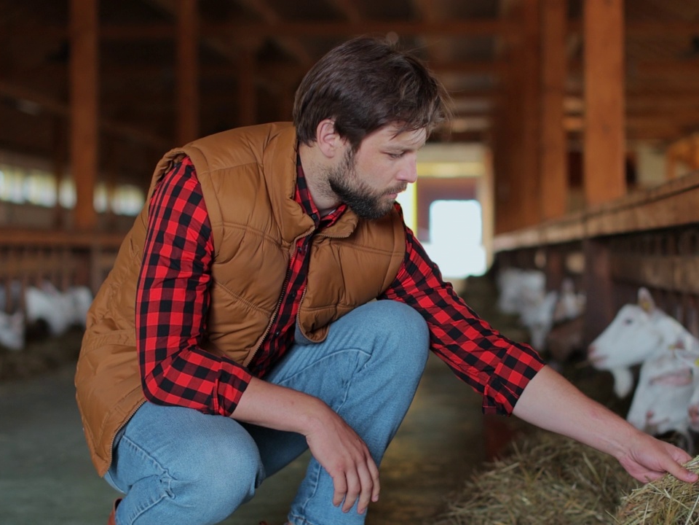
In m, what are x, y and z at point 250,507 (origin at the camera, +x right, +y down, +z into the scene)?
(-0.26, 0.64, 2.42)

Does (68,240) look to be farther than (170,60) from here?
No

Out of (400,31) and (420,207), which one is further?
(420,207)

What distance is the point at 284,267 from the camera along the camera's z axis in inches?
67.9

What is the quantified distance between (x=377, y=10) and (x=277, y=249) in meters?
9.57

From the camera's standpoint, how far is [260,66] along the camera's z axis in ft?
40.0

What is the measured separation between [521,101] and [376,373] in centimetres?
887

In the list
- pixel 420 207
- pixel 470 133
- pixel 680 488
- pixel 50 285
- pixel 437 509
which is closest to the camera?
pixel 680 488

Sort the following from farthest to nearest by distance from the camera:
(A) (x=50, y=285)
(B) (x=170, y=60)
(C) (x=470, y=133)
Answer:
(C) (x=470, y=133) > (B) (x=170, y=60) > (A) (x=50, y=285)

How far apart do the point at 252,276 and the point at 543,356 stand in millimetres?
3303

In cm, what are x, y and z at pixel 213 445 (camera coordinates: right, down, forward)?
(-23, 31, 157)

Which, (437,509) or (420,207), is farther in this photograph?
(420,207)

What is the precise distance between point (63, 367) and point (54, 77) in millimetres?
8887

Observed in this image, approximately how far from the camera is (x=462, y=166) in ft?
77.4

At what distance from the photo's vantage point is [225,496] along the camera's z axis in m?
1.59

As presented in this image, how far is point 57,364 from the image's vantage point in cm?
550

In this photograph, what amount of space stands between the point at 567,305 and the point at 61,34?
6453 millimetres

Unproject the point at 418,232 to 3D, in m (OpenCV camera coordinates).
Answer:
(1.88, -0.81, 25.00)

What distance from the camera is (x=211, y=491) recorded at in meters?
1.58

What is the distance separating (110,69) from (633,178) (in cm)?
1427

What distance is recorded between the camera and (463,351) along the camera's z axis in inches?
74.0

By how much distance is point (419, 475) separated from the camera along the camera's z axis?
275cm

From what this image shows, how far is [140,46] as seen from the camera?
42.8 ft
